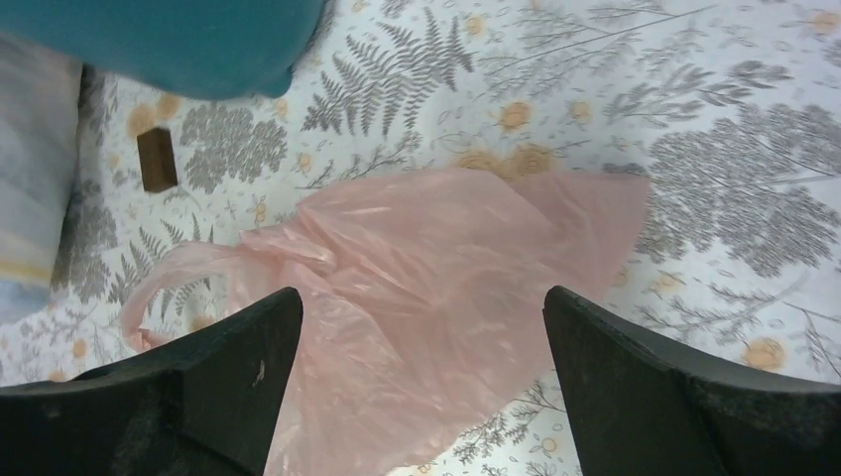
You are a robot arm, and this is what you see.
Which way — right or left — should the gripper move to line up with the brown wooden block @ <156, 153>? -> Left.
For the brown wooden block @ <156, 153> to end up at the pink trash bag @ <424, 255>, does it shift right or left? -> Right.
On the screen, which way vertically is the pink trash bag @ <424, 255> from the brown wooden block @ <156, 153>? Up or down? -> Down.
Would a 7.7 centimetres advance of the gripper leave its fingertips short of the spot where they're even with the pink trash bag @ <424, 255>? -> Yep.
